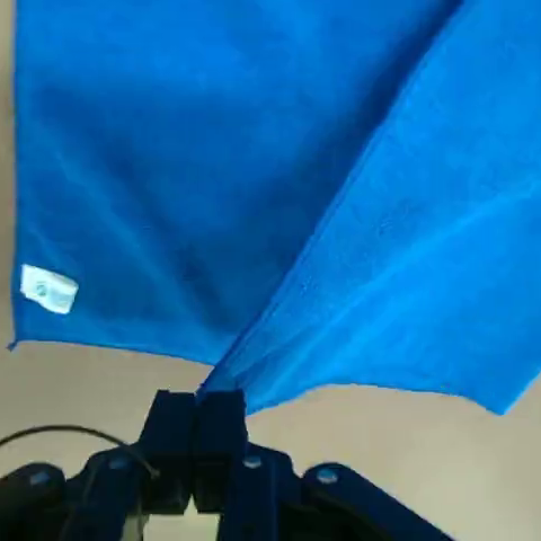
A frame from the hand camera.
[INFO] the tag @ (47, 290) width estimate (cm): 3.3
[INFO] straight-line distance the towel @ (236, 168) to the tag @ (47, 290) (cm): 13.4
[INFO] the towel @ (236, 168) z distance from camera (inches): 9.5
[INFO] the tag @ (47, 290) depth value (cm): 26.3
